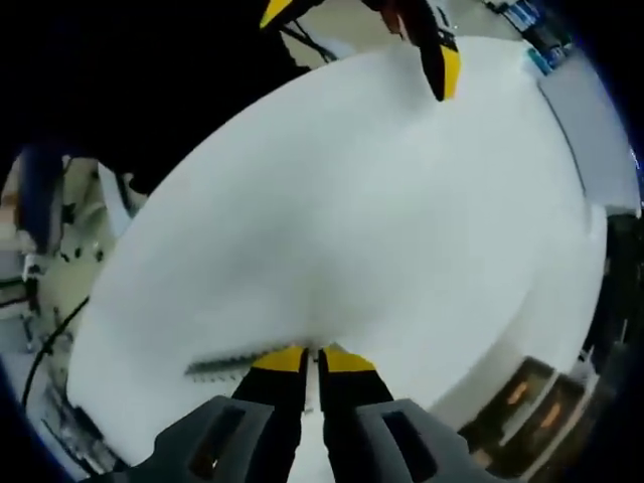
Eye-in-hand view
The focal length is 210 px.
- the point at x=322, y=274 range from camera: 133 mm
- the point at x=470, y=104 range from camera: 137 mm
- the white tabletop @ x=382, y=212 range from camera: 134 mm
- the point at x=209, y=296 range from camera: 129 mm
- the point at x=297, y=120 range from camera: 127 mm
- the point at x=148, y=320 range from camera: 126 mm
